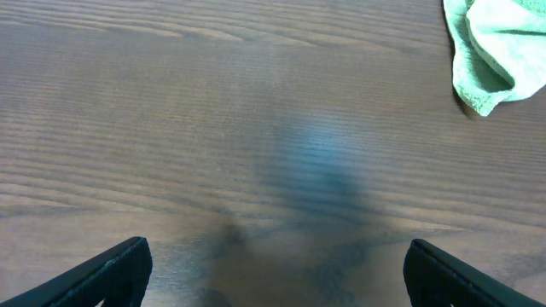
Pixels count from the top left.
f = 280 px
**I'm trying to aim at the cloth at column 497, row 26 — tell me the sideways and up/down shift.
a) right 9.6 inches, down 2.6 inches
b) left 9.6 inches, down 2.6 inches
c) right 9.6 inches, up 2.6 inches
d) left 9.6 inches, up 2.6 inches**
c) right 9.6 inches, up 2.6 inches

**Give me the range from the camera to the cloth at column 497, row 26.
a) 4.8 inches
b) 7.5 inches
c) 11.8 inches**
c) 11.8 inches

